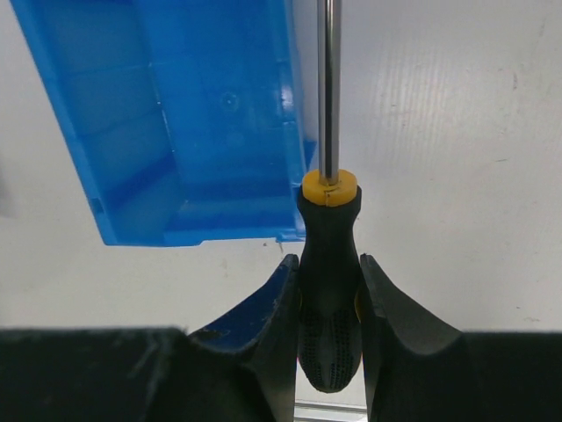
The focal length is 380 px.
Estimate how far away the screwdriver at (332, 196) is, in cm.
12.7
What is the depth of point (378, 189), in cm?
36.3
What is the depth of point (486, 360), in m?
0.034
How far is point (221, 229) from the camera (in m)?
0.334
